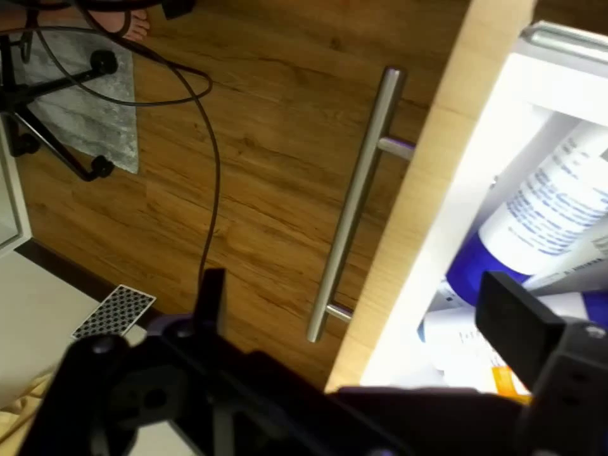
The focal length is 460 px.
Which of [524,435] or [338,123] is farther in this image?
[338,123]

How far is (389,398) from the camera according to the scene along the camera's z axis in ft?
0.32

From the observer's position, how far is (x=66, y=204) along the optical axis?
1.66 m

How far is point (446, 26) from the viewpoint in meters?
0.88

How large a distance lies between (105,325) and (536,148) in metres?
1.69

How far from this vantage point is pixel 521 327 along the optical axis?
0.454 ft

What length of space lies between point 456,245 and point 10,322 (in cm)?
185.8

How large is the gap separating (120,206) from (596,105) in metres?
1.53

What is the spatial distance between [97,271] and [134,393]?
1.88 m

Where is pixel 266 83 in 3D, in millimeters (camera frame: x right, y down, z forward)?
(-88, -334, 1077)

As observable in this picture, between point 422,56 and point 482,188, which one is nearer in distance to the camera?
point 482,188

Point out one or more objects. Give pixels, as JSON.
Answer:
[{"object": "metal bar handle", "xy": [353, 202]}]

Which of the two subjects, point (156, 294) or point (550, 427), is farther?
point (156, 294)

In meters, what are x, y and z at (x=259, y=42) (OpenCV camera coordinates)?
(-0.099, -0.412, 1.029)

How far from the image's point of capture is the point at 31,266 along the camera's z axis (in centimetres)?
182.6

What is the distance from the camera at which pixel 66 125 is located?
4.602 ft

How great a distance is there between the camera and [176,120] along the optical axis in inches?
48.80

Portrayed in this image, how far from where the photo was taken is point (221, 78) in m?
1.12
